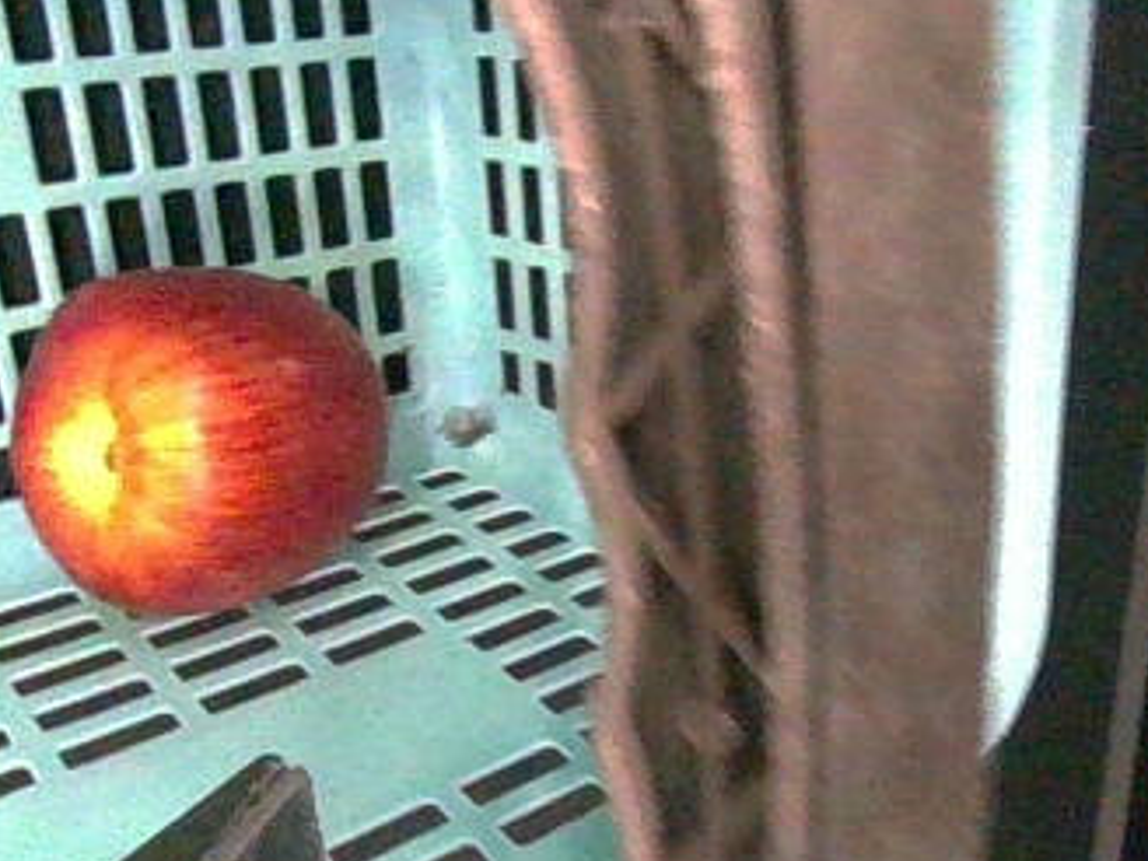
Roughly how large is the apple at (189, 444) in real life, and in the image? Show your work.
Actual span ≈ 8.2 cm
Edge pixels: (12, 444), (386, 444)
Span in pixels = 386 - 12 = 374 px
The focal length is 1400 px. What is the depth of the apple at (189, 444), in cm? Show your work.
Depth = focal length × actual span / span in pixels = 1400 × 8.2 / 374 = 30.7 cm
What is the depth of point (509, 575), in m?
0.365
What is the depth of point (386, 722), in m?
0.309
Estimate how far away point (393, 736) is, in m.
0.305
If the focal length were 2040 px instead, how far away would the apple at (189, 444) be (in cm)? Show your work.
Depth = focal length × actual span / span in pixels = 2040 × 8.2 / 374 = 44.7 cm
